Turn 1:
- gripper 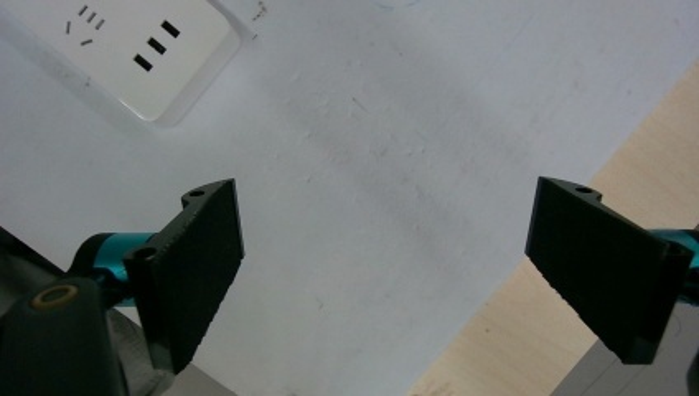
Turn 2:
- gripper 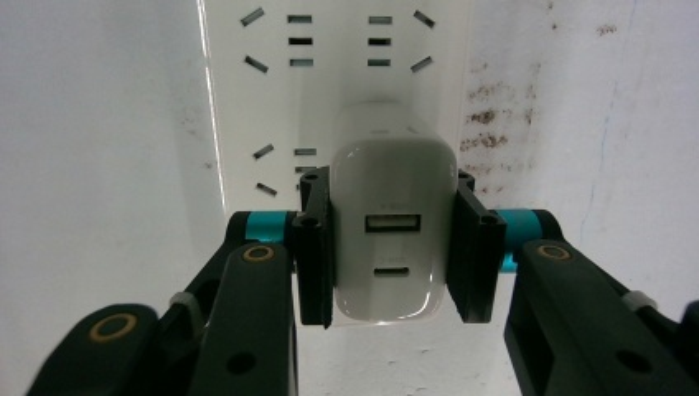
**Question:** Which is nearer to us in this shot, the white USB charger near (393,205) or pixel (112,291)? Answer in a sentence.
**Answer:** It looks like the white USB charger near (393,205) is nearer.

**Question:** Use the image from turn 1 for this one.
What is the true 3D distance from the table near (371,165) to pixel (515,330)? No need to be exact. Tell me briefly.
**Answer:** Approximately 19 centimetres.

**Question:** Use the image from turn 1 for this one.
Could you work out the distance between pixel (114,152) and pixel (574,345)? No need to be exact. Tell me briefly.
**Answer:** Around 41 centimetres.

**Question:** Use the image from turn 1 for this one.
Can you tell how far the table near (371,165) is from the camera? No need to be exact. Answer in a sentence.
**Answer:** It's roughly 27 centimetres from the lens.

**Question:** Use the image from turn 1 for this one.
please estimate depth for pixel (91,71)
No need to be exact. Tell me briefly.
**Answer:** Somewhere near 23 centimetres.

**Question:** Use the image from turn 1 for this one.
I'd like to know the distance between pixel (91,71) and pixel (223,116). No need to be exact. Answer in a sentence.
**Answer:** That's roughly 8 centimetres.

